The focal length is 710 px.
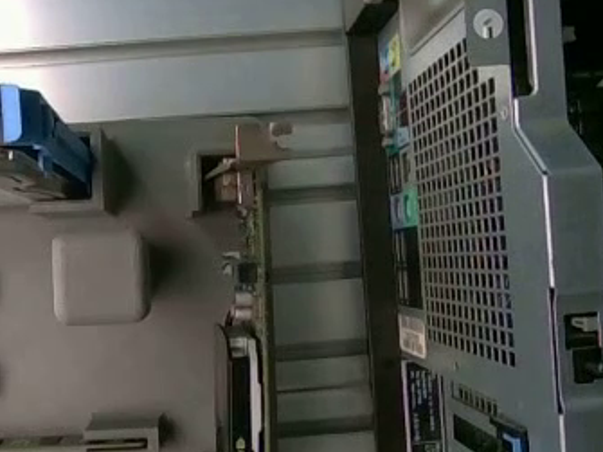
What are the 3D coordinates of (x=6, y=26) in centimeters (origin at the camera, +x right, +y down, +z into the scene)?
(-15.0, -10.2, 35.1)

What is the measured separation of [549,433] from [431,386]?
14.5 cm

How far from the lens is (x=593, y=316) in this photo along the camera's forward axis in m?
0.207

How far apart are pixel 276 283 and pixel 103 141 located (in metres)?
0.113

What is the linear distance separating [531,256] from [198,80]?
206 millimetres

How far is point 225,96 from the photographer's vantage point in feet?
1.194

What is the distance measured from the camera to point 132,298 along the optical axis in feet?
0.692

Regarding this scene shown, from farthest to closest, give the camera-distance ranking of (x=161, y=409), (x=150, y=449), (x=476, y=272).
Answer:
1. (x=161, y=409)
2. (x=150, y=449)
3. (x=476, y=272)

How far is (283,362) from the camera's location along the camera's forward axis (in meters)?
0.363

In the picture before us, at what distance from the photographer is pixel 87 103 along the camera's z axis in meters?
0.354

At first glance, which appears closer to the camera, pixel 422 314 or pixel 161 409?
pixel 422 314

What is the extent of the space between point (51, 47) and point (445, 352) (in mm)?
241

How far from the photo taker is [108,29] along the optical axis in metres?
0.358

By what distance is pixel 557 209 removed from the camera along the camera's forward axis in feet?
0.675

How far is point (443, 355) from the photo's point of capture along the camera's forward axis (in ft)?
0.975

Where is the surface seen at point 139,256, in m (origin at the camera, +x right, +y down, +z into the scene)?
(-0.050, 0.009, 0.213)

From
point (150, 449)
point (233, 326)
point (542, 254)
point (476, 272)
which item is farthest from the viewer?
point (150, 449)

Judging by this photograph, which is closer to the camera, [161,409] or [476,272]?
[476,272]

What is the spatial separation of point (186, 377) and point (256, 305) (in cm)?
9.0

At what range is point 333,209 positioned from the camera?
0.370 meters

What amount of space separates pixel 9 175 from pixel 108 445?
0.152m

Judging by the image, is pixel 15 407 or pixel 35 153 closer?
pixel 35 153

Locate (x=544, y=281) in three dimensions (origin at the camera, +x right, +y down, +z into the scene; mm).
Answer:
(68, 16, 209)
